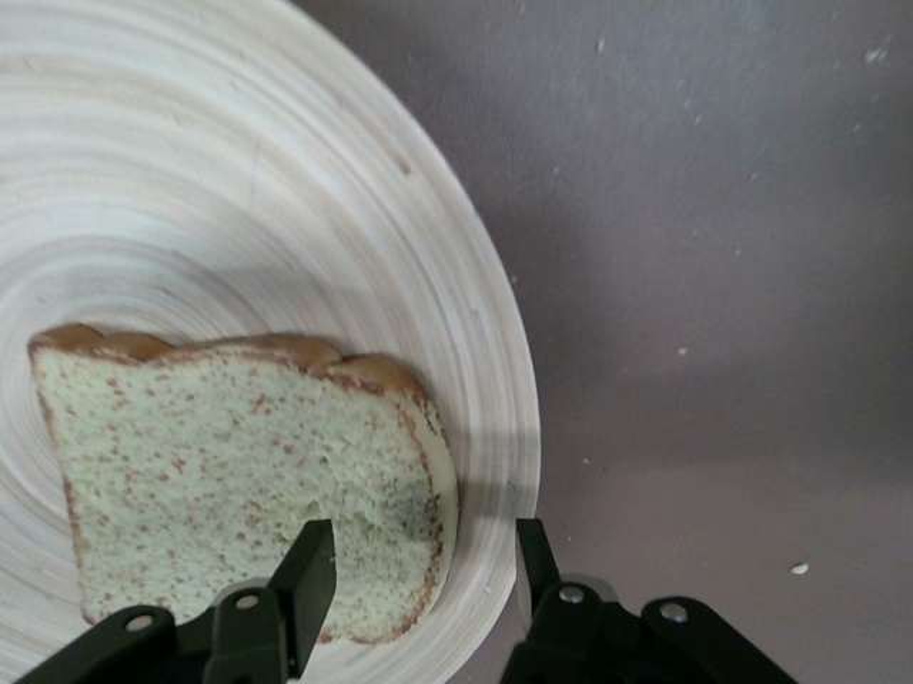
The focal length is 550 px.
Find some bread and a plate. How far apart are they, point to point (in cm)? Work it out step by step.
Bread: pixel (201, 452), depth ≈ 19.3 cm
Plate: pixel (214, 177), depth ≈ 18.1 cm
Gap in the image plane ≈ 9.4 cm
Depth gap = 19.3 - 18.1 = 1.2 cm
Distance = √(gap in the image plane² + depth gap²) = √(9.4² + 1.2²) = 9.5 cm
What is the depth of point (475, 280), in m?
0.172
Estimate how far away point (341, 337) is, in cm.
19.7
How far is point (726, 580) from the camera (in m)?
0.231
